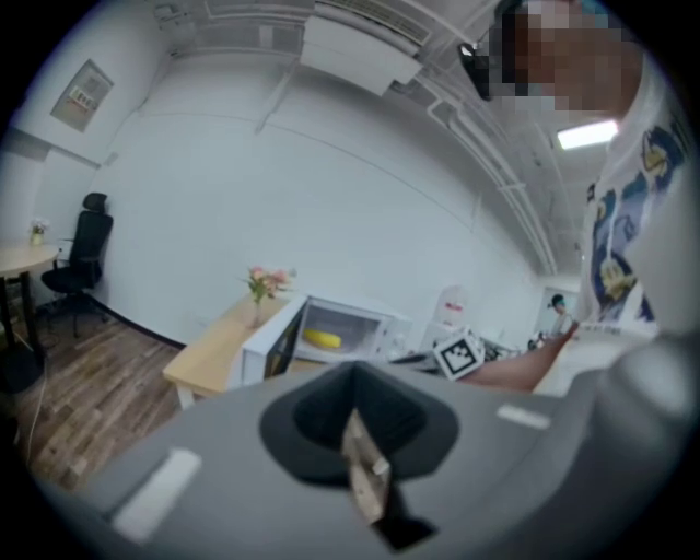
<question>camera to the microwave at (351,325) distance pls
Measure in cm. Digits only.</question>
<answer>87.8</answer>
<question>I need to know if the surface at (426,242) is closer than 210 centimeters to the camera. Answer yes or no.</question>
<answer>Yes.</answer>
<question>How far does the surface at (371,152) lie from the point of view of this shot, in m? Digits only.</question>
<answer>1.345</answer>
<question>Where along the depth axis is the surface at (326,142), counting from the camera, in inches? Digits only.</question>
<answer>47.1</answer>
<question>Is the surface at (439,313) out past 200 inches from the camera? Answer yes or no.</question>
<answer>No.</answer>
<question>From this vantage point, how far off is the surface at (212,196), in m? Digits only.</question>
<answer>0.959</answer>
